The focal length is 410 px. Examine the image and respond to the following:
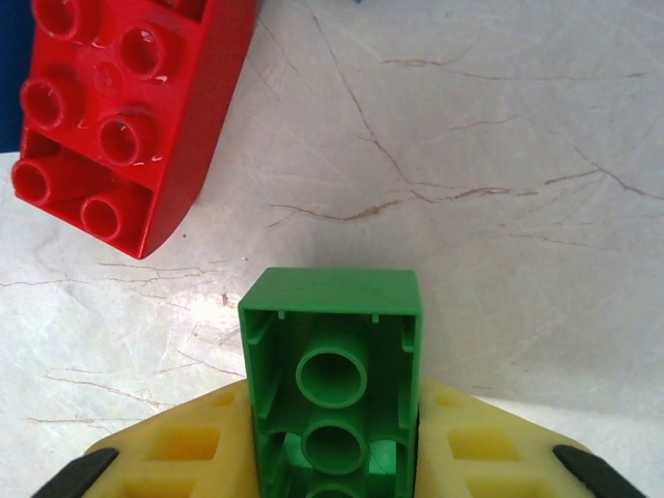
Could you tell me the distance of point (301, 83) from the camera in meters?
0.086

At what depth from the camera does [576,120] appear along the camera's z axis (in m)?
0.078

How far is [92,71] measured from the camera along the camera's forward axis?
0.073 metres

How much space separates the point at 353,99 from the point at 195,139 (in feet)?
0.109

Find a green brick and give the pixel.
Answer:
(332, 353)

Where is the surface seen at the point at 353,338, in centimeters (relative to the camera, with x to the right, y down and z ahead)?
(0.5, 1.6, 7.3)

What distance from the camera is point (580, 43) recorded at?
0.074 m

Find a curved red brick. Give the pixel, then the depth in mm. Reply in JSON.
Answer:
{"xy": [125, 114], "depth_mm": 73}

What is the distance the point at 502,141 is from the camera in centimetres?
8.1

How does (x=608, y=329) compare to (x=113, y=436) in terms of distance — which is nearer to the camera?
(x=113, y=436)

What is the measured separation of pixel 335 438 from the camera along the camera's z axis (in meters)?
0.082

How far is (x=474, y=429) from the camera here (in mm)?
68

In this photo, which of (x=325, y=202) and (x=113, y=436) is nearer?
(x=113, y=436)

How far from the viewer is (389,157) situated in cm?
8.7

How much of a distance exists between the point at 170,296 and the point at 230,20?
70 millimetres

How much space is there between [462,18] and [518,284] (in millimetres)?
56

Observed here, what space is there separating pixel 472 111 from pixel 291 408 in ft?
0.227

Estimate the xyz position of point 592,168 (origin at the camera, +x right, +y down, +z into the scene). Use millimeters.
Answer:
(52, -16, 80)
